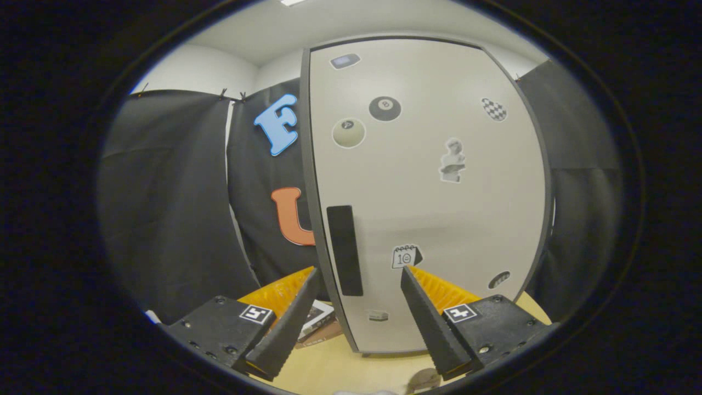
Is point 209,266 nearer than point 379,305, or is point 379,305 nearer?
point 379,305

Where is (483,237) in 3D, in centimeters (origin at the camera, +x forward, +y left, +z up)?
(20.8, -18.2, -5.5)

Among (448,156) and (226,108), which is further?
(226,108)

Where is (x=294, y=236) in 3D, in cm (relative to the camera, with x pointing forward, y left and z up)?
(92.0, 33.8, -19.9)

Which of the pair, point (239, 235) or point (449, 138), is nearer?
point (449, 138)

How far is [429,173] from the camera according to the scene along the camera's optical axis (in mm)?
210

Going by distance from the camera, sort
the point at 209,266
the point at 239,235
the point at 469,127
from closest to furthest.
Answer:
the point at 469,127, the point at 209,266, the point at 239,235

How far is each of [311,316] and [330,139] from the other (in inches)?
25.93

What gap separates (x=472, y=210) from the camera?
0.677 feet

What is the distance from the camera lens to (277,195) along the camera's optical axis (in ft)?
3.015

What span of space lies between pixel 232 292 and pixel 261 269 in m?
0.298

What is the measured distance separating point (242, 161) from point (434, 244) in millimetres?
1118

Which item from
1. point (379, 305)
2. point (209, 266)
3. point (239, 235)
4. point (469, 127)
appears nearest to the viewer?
point (469, 127)

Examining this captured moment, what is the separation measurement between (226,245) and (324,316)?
712 mm

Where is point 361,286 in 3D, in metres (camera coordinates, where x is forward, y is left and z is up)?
(0.255, -0.007, -0.147)

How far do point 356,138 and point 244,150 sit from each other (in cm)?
101.7

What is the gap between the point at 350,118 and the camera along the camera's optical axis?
8.48 inches

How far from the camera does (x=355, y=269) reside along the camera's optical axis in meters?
0.251

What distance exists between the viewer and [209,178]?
2.428ft

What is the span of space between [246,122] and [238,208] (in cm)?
63.9

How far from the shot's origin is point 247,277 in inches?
34.70

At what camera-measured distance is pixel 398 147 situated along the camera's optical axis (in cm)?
21.1

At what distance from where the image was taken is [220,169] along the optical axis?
815 millimetres
